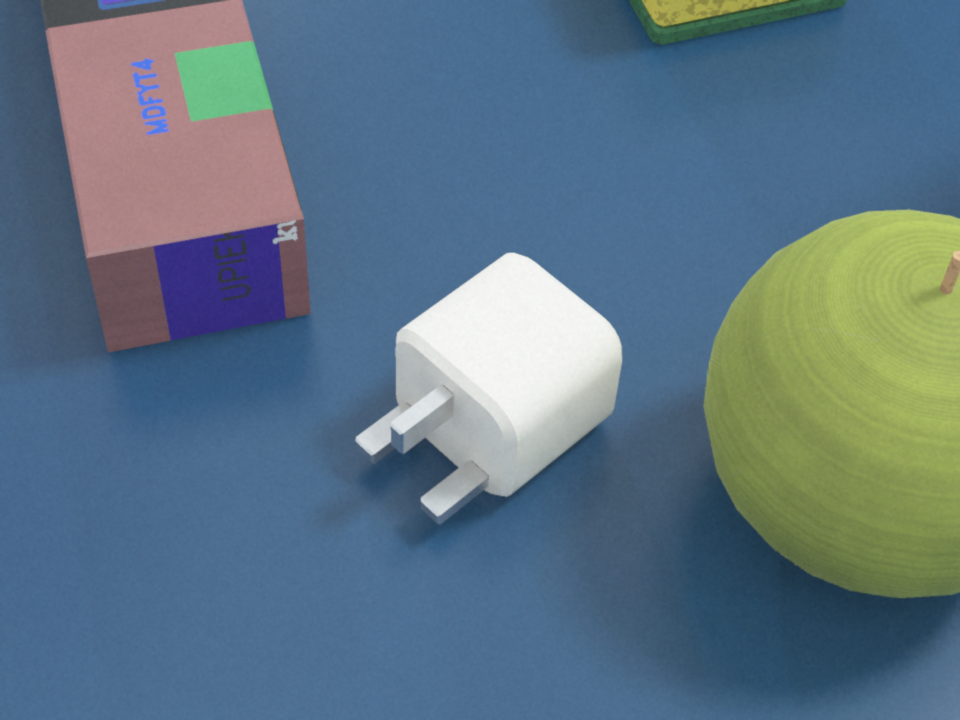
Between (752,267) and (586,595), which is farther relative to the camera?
(752,267)

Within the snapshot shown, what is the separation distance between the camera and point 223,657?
36.4 cm

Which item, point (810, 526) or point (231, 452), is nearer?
point (810, 526)

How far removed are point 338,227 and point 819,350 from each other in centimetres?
15.2

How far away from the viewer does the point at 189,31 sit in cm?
42.7

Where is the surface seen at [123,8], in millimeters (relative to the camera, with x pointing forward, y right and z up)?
(432, -91, 89)

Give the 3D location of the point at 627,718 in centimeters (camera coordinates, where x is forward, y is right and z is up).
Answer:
(35.9, 3.1, -7.6)

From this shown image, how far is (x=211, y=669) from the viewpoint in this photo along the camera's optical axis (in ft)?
1.189

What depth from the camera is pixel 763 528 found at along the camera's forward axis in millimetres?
354

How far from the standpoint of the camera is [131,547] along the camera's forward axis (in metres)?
0.380

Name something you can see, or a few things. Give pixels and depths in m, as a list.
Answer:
- plug [498, 381]: 0.367 m

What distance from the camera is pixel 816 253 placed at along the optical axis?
0.347m

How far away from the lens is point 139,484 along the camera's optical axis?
39.0 centimetres

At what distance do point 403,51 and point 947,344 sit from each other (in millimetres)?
207

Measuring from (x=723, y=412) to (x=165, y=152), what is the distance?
0.148 meters

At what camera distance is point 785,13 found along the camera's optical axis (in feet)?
1.606

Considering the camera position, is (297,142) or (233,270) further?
(297,142)

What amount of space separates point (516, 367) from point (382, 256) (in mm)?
77
